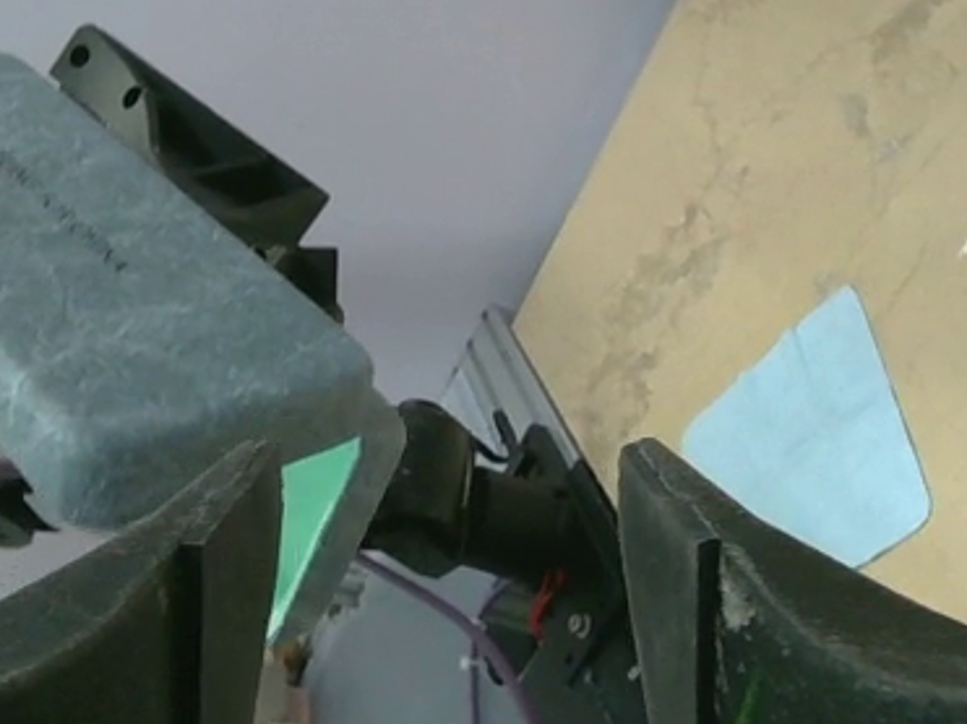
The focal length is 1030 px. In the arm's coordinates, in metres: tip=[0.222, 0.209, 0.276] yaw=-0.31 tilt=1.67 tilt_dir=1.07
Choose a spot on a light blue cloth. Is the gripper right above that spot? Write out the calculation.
Light blue cloth: pixel (809, 444)
Spot straight below the gripper: right of the image
Error right in the image ≈ -0.125 m
Error up in the image ≈ 0.235 m
Image right, in the arm's axes = (cos(yaw), sin(yaw)) = (cos(-0.31), sin(-0.31)) = (0.952, -0.305)
Image up, in the arm's axes = (-sin(yaw), cos(yaw)) = (0.305, 0.952)
Move = error right × image right + error up × image up = -0.125 × (0.952, -0.305) + 0.235 × (0.305, 0.952) = (-0.047, 0.262) m
Goal = tip + move = (0.222, 0.209) + (-0.047, 0.262) = (0.175, 0.471) m
Length of the move = √((-0.047)² + 0.262²) = 0.266 m
Lined up (within 0.02 m)? 0.266 ≥ 0.02, so no
